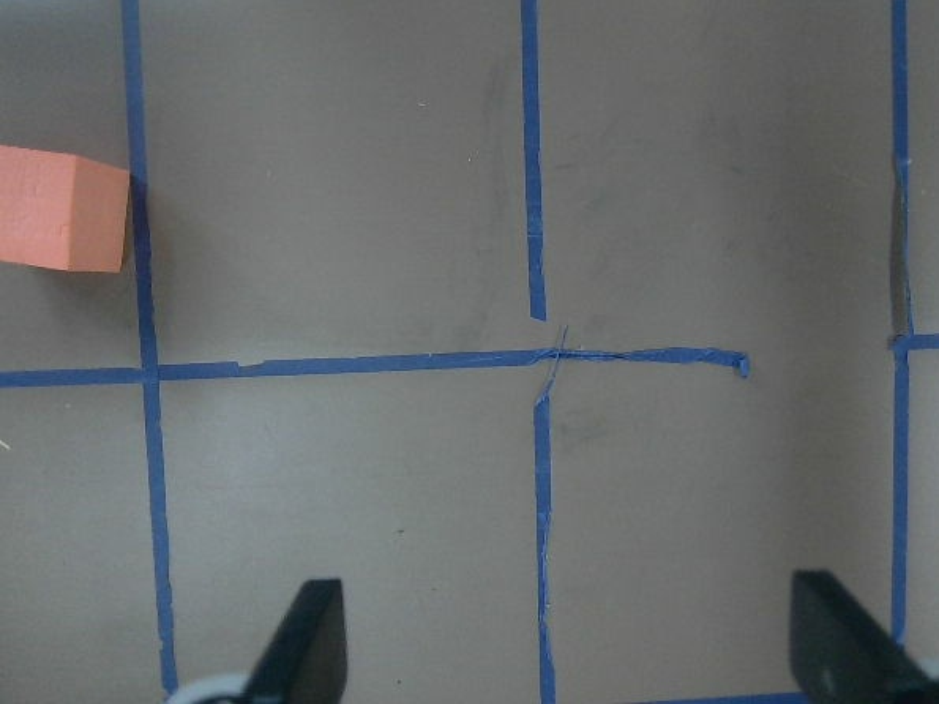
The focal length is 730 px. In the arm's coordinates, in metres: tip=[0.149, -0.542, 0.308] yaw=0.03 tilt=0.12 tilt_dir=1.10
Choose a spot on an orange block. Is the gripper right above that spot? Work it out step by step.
Orange block: pixel (60, 199)
Where the gripper would land: (505, 417)
Gap right in the picture ≈ -0.238 m
Gap up in the picture ≈ 0.132 m
Picture right, in the arm's axes = (cos(yaw), sin(yaw)) = (cos(0.03), sin(0.03)) = (1.000, 0.030)
Picture up, in the arm's axes = (-sin(yaw), cos(yaw)) = (-0.030, 1.000)
Move = gap right × picture right + gap up × picture up = -0.238 × (1.000, 0.030) + 0.132 × (-0.030, 1.000) = (-0.242, 0.125) m
Goal = tip + move = (0.149, -0.542) + (-0.242, 0.125) = (-0.093, -0.417) m
Distance to move = √((-0.242)² + 0.125²) = 0.272 m
Lined up (within 0.02 m)? 0.272 ≥ 0.02, so no
